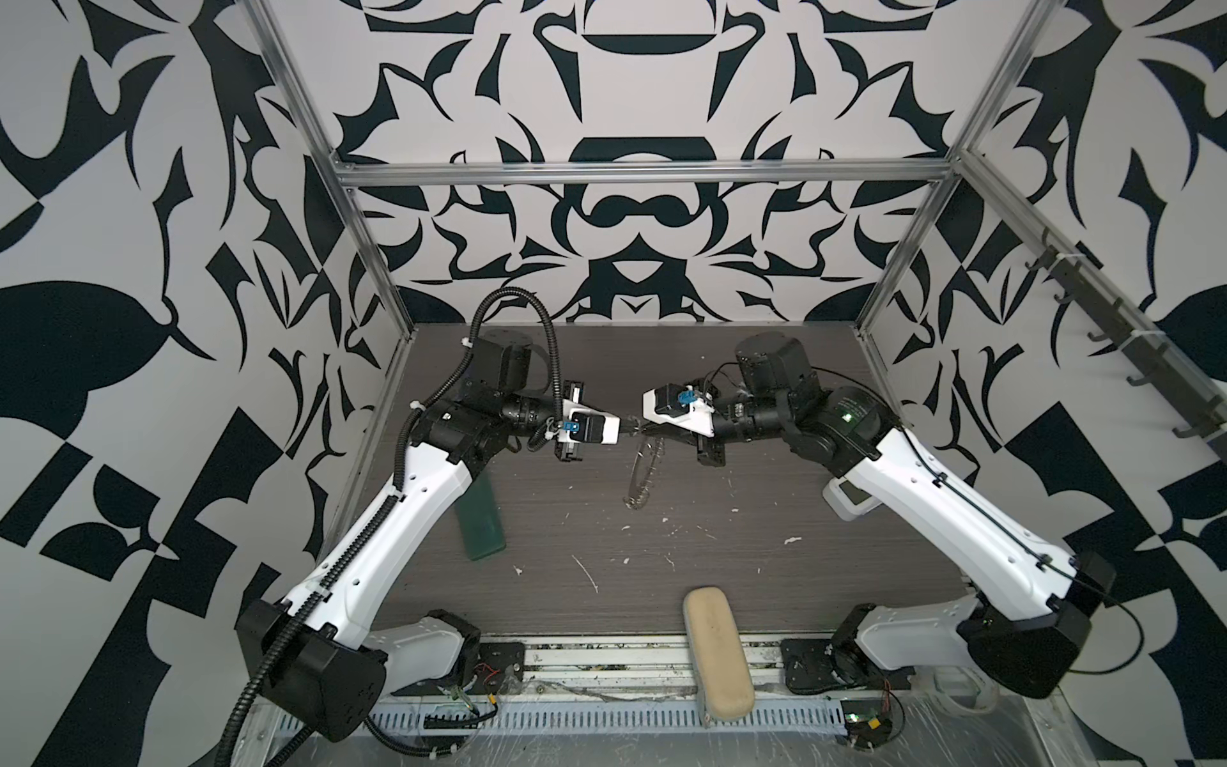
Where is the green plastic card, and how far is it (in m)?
(482, 525), 0.881 m
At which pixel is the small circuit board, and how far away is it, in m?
(863, 720), 0.725 m
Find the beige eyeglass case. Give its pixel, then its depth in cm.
(723, 677), 71.8 cm
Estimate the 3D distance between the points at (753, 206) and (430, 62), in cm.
66.0
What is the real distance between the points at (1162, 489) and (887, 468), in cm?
45.7
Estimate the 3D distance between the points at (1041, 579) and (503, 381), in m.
0.530
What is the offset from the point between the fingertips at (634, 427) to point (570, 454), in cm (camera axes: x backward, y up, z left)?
5.5, -2.7, 8.0
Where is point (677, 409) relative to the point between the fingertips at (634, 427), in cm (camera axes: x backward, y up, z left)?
12.4, 3.3, -4.1
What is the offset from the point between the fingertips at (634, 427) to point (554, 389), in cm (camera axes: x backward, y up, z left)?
12.8, 5.4, 9.0
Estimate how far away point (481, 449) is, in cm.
50.8
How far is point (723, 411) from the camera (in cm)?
56.8
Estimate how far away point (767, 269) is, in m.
1.152
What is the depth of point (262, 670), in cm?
35.7
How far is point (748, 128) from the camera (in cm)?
89.9
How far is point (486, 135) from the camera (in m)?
0.908
